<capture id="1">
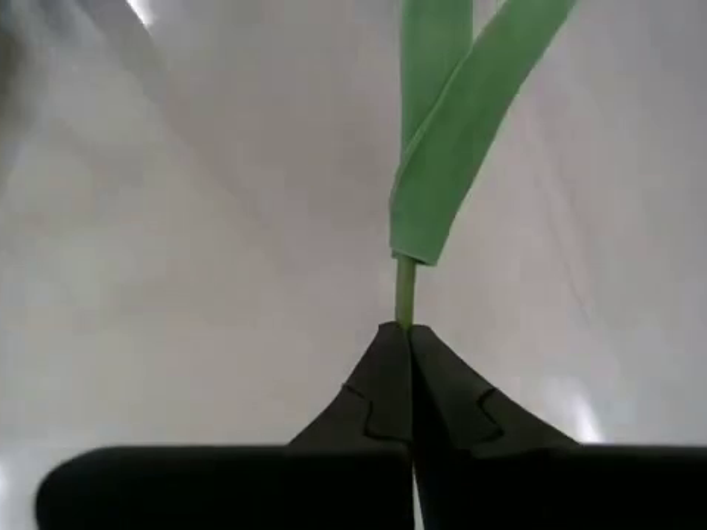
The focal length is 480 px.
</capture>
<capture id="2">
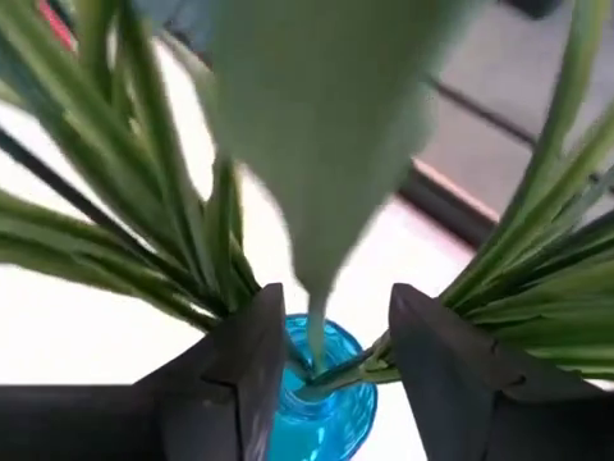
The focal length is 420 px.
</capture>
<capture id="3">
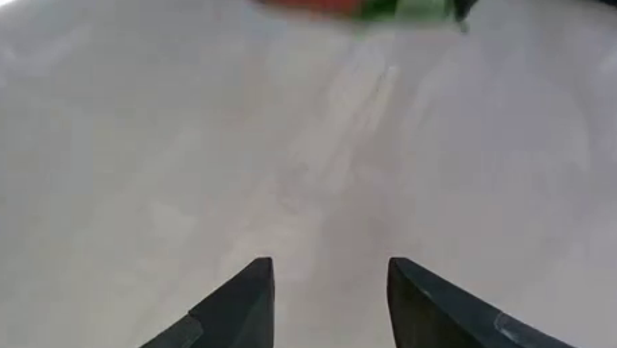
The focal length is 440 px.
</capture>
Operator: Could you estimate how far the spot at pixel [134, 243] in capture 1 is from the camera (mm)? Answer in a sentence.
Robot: The camera is 267 mm from the spot at pixel [134, 243] in capture 1.
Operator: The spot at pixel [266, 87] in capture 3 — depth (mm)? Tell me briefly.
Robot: Depth: 357 mm.
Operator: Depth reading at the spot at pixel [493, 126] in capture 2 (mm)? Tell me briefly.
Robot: Around 1723 mm.
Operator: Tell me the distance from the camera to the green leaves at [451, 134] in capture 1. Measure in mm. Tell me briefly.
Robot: Roughly 106 mm.
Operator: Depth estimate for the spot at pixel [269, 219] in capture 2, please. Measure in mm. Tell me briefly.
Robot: Estimated at 311 mm.
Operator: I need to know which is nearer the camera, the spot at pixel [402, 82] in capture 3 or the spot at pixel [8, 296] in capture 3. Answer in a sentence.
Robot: The spot at pixel [8, 296] in capture 3 is nearer the lens.
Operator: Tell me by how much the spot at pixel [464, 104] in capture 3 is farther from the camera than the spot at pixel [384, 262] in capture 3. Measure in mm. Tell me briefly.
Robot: About 120 mm.
